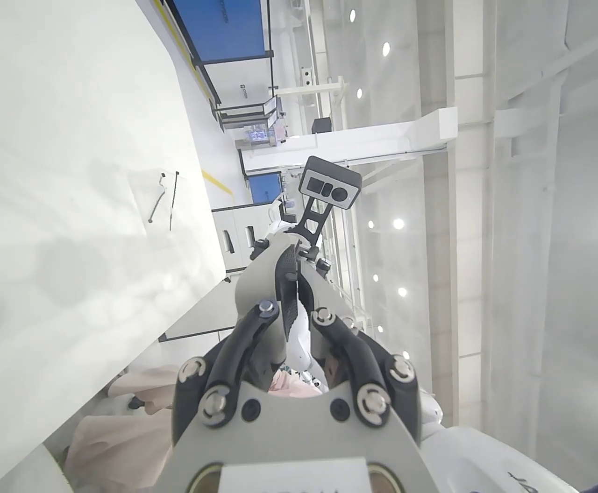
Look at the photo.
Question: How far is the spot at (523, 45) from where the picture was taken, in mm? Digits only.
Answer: 2151

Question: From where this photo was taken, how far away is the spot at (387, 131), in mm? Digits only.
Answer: 3243

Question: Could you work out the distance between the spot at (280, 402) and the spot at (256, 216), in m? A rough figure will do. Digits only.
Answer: 1.10

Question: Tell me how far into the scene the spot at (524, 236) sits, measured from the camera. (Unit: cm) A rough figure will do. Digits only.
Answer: 242

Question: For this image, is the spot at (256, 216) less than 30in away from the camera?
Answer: no

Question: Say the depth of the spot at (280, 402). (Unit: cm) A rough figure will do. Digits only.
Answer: 6

